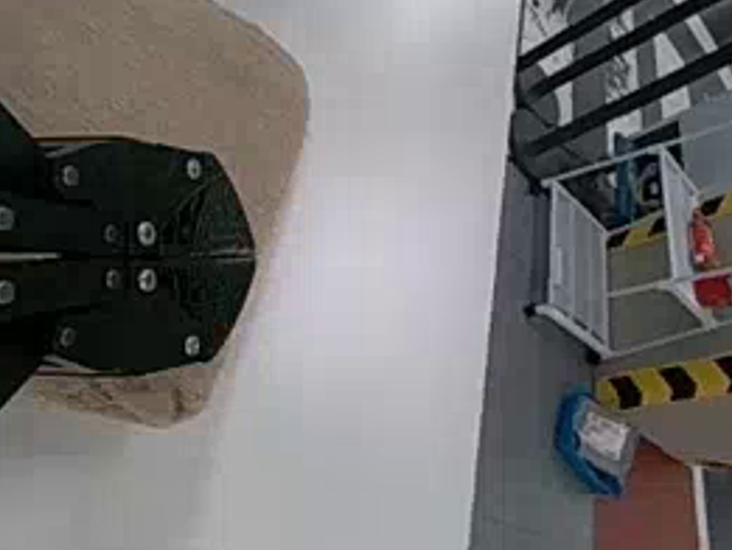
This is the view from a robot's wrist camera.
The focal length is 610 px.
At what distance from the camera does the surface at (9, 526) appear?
21.3 cm
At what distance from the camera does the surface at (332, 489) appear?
30.0 cm
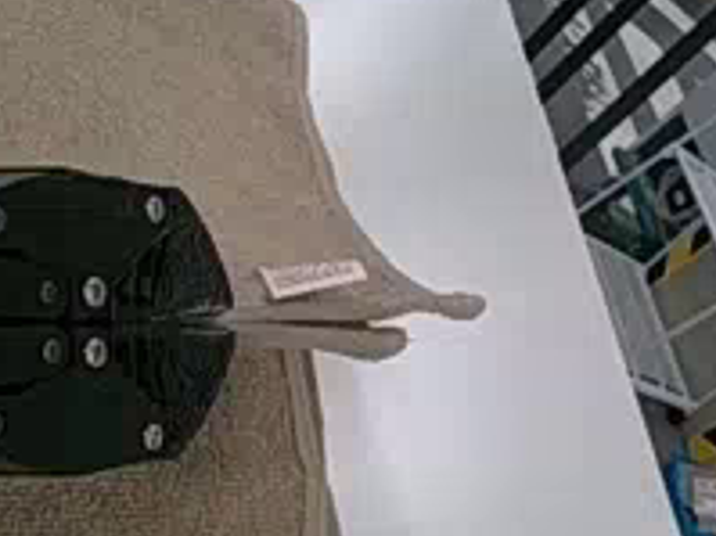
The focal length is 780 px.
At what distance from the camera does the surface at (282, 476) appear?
27.3 cm
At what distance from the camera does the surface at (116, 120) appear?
33.7 cm
